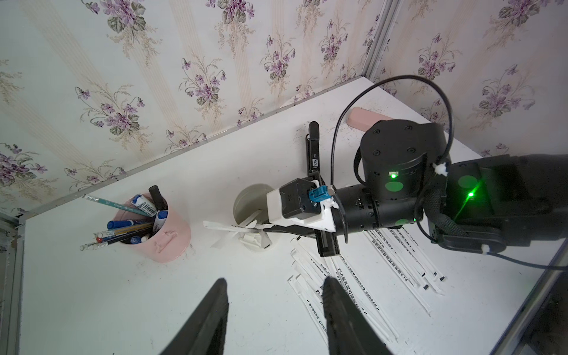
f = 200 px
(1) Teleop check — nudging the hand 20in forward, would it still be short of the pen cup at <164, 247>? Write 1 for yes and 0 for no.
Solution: 0
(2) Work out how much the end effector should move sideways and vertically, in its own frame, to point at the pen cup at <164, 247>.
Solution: 0.211m left / 0.186m down
